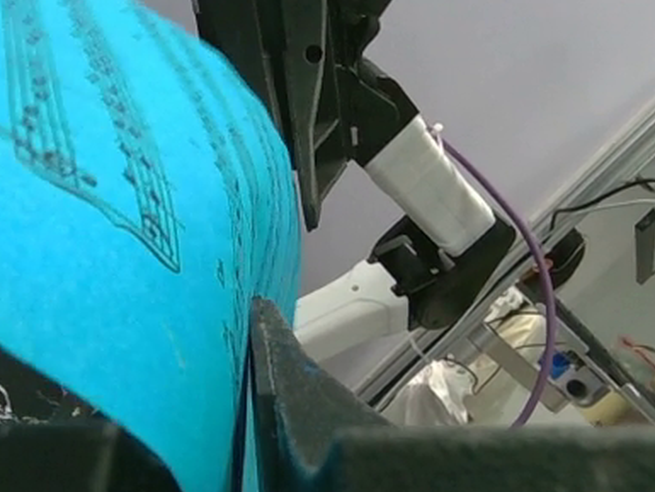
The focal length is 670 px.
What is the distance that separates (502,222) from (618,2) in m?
0.362

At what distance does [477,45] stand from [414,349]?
38.9 cm

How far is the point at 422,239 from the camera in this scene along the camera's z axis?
2.098 ft

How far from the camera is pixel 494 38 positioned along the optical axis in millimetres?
799

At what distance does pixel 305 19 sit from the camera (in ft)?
1.001

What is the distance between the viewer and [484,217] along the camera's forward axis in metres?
0.612

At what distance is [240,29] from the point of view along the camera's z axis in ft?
0.996

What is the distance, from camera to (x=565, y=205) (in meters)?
0.856

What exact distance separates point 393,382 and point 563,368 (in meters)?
0.233

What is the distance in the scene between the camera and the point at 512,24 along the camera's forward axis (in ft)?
2.610

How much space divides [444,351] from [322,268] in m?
0.193

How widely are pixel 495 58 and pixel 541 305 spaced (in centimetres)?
30.1

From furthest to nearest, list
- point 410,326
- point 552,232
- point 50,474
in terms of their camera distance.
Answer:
point 552,232, point 410,326, point 50,474

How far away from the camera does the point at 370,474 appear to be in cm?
3.5

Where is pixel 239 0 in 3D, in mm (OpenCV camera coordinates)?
(-41, -113, 302)

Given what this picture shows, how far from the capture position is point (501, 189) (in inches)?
33.97

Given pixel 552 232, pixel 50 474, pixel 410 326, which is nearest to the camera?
pixel 50 474

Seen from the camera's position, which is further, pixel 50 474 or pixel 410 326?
pixel 410 326

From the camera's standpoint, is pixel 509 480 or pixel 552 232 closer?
pixel 509 480

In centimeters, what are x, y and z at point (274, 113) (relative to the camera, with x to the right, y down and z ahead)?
(-2.4, -6.0, 30.0)

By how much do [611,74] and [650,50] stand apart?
0.168 feet

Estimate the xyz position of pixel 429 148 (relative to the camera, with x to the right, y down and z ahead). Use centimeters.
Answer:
(7.6, -7.3, 51.0)
